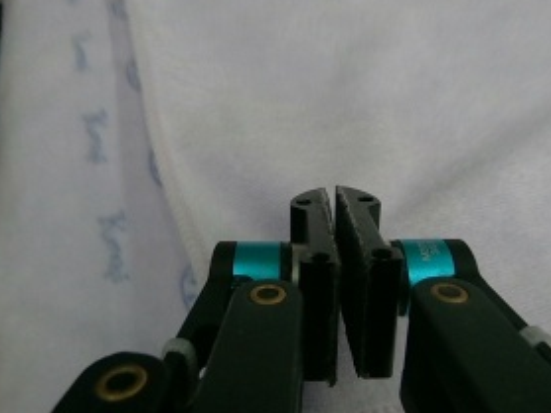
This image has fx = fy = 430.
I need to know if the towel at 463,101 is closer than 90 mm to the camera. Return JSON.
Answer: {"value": false}
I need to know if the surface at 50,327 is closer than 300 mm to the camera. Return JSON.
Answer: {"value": true}
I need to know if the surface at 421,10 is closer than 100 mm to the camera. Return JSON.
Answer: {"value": false}
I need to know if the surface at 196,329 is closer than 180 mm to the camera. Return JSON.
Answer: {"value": true}
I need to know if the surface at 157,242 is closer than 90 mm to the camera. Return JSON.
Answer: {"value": false}
